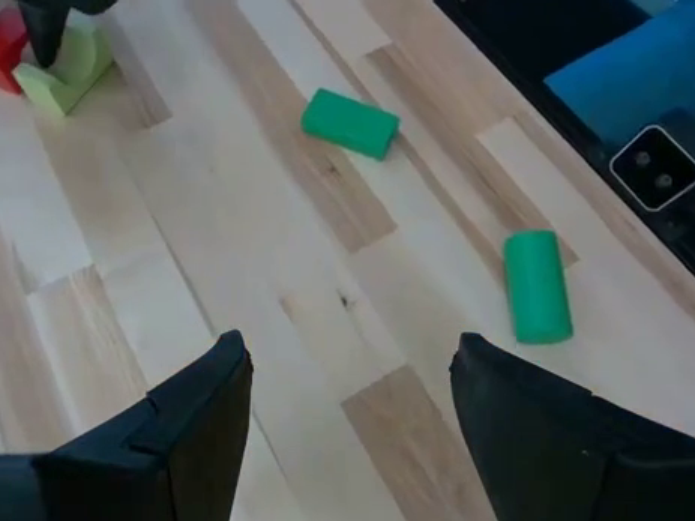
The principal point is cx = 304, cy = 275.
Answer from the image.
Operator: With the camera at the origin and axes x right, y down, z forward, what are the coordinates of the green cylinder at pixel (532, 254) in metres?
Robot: (0.128, -0.012, 0.273)
